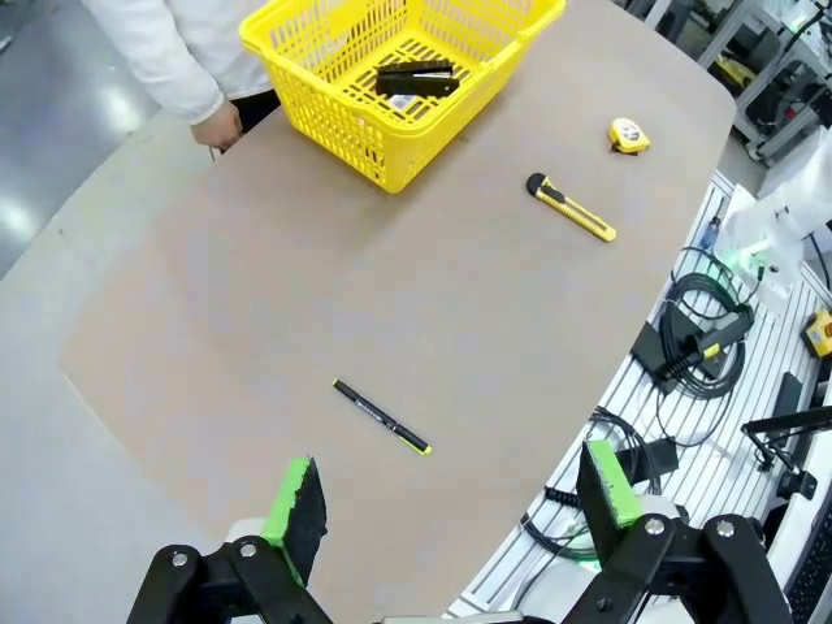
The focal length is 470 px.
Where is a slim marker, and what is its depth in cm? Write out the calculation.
Pixel: (382, 417)
Opposite edges: (333, 381), (429, 453)
Size in the image = sqrt((429 - 333)^2 + (453 - 381)^2) = 120 px
Actual size ≈ 13.5 cm
Distance = focal length * actual size / size in the image = 470 * 13.5 / 120 = 52.9 cm
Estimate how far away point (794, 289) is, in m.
0.82
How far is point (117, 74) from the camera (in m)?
1.69
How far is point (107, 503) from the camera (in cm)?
121.7
